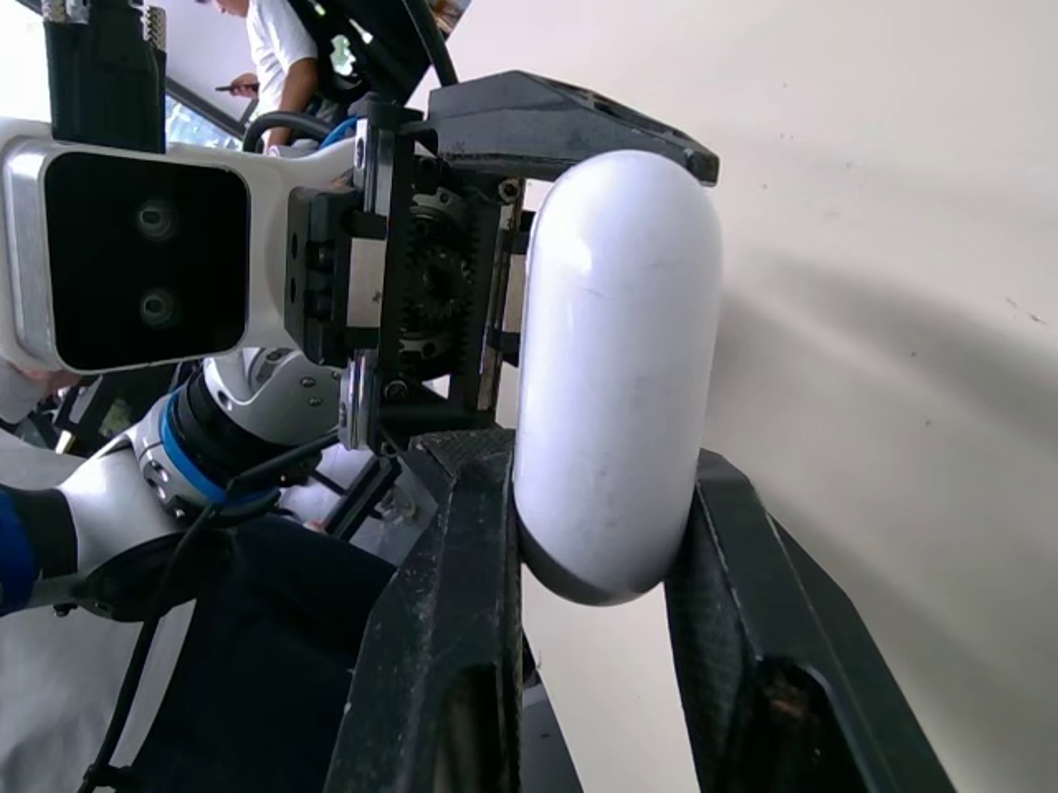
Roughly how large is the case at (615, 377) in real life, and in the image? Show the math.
Actual span ≈ 5.0 cm
Edges: (595, 605), (636, 151)
Apparent span = √((636 − 595)² + (605 − 151)²) = 456 px
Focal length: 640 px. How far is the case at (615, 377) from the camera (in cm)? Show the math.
Distance = focal length × actual span / apparent span = 640 × 5.0 / 456 = 7.0 cm
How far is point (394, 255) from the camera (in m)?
0.142
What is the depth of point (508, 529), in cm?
7.0
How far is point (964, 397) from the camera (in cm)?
14.9
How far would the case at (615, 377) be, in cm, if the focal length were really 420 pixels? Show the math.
Distance = focal length × actual span / apparent span = 420 × 5.0 / 456 = 4.6 cm
